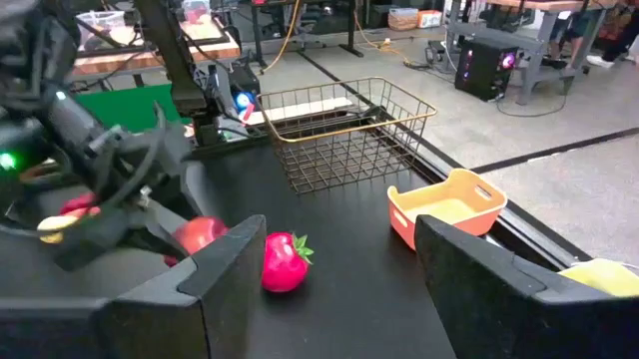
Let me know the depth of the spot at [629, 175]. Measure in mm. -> 1997
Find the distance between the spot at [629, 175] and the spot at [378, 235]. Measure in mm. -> 2391
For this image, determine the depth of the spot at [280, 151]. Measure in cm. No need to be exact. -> 68
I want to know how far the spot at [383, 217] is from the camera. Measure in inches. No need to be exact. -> 20
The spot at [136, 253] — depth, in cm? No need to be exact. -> 46
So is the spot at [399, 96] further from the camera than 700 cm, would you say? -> no
